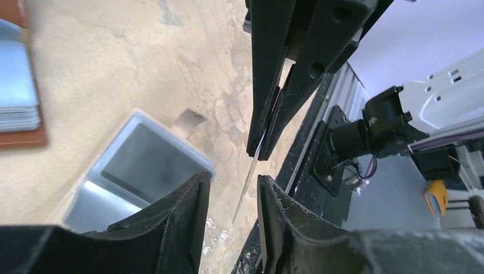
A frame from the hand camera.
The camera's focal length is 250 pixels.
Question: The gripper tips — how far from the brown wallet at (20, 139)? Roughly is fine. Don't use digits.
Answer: one hundred fifty-nine millimetres

